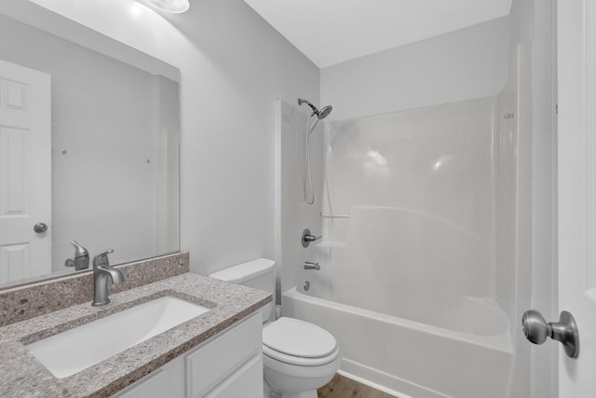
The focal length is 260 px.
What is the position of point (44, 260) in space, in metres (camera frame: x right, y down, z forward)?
(-0.87, 0.21, 0.89)

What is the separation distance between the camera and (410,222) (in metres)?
2.12

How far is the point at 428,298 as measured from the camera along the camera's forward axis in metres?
2.02

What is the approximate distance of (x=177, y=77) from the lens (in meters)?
1.30

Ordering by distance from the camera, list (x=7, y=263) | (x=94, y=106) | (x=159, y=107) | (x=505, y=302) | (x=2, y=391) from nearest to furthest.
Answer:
(x=2, y=391), (x=7, y=263), (x=94, y=106), (x=159, y=107), (x=505, y=302)

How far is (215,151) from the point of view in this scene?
59.1 inches

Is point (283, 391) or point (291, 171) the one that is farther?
point (291, 171)

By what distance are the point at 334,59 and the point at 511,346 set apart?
2.43 meters

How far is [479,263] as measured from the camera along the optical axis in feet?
6.12

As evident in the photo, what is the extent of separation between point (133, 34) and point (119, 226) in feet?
2.74

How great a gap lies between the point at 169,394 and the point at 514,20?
2533 millimetres

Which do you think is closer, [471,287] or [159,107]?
[159,107]

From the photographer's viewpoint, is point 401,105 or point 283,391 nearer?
point 283,391

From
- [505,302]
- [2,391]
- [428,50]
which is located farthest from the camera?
[428,50]

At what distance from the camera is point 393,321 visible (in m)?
1.61

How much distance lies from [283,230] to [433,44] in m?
1.89

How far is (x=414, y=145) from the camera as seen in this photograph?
6.94 ft

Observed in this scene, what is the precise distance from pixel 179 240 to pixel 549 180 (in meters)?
1.60

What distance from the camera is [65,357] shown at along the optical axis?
76cm

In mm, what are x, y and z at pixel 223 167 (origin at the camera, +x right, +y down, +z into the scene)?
(-443, -189, 1560)

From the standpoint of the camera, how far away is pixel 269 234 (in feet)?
6.37

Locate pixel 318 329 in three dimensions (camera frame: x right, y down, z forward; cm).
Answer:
(12, 74, 148)

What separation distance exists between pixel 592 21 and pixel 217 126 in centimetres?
145
